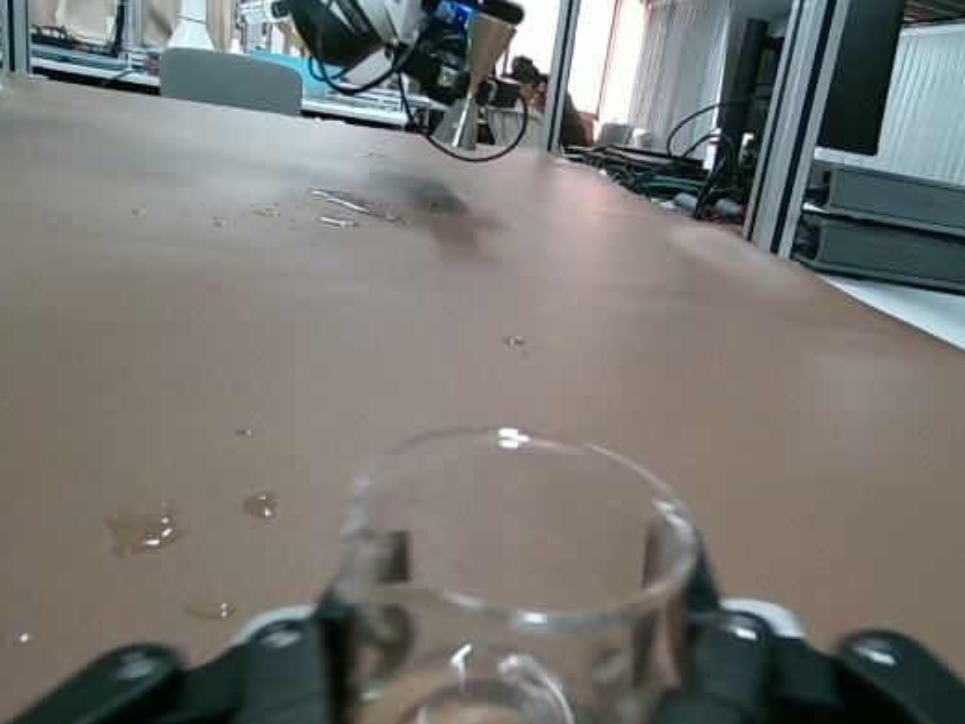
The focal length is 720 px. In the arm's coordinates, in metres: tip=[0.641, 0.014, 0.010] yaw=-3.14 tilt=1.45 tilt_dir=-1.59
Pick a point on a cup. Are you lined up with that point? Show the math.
Cup: pixel (516, 570)
Going straight down, the gripper lands at: (525, 600)
Offset right in the picture: about -0.003 m
Offset up in the picture: about 0.011 m
Picture right, in the arm's axes = (cos(yaw), sin(yaw)) = (cos(-3.14), sin(-3.14)) = (-1.000, -0.002)
Picture up, in the arm's axes = (-sin(yaw), cos(yaw)) = (0.002, -1.000)
Move = offset right * picture right + offset up * picture up = -0.003 * (-1.000, -0.002) + 0.011 * (0.002, -1.000) = (0.003, -0.011) m
New position = tip + move = (0.641, 0.014) + (0.003, -0.011) = (0.644, 0.003) m
Distance to move = sqrt(0.003^2 + (-0.011)^2) = 0.011 m
Lined up (within 0.02 m)? 0.011 < 0.02, so yes
